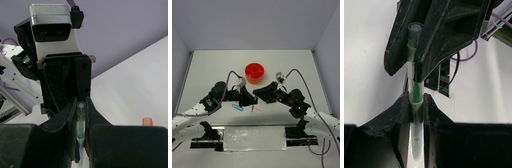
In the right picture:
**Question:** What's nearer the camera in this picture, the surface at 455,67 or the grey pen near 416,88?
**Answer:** The grey pen near 416,88

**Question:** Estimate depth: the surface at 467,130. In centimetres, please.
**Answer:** 3.5cm

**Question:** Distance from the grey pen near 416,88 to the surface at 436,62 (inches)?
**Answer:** 0.8in

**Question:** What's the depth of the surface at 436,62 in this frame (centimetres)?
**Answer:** 10.6cm

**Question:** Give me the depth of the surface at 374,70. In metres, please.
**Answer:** 0.432m

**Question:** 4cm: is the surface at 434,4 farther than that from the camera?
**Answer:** Yes

